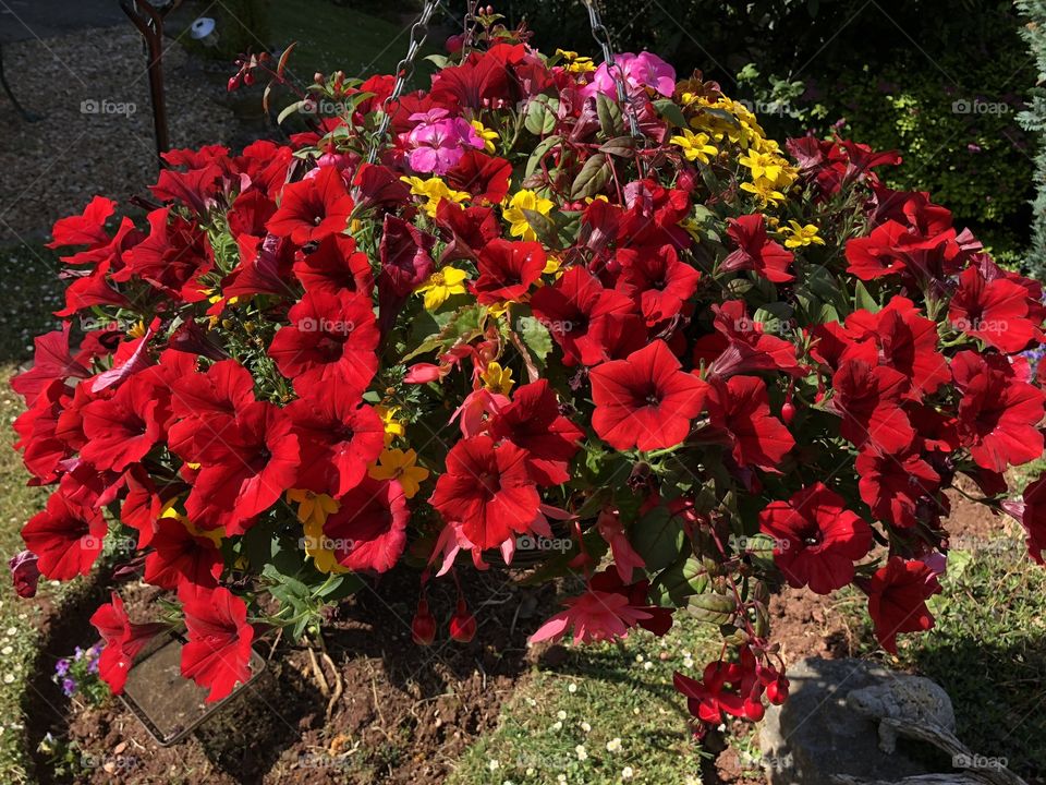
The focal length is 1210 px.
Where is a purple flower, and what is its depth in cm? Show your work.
Location: (634, 75)
Opposite edges: (581, 88), (674, 71)
Apparent span = √((674 - 581)² + (88 - 71)²) = 95 px
Real span ≈ 6.9 cm
Depth = focal length × real span / apparent span = 1210 × 6.9 / 95 = 87.9 cm
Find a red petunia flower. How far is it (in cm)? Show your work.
Location: (606, 612)
Opposite edges: (527, 639), (668, 608)
Apparent span = √((668 - 527)² + (639 - 608)²) = 144 px
Real span ≈ 8.3 cm
Depth = focal length × real span / apparent span = 1210 × 8.3 / 144 = 69.7 cm
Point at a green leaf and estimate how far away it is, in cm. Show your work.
Location: (658, 538)
Opposite edges: (655, 571), (660, 505)
Apparent span = √((660 - 655)² + (571 - 505)²) = 66 px
Real span ≈ 3.8 cm
Depth = focal length × real span / apparent span = 1210 × 3.8 / 66 = 69.7 cm
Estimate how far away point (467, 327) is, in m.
0.707
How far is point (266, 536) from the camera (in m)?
0.719
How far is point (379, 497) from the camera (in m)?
0.660
